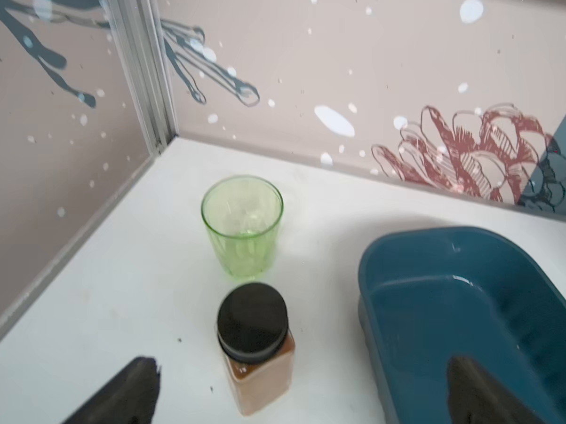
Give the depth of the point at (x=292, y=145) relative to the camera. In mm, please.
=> Around 486 mm
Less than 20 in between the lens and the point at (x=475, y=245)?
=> Yes
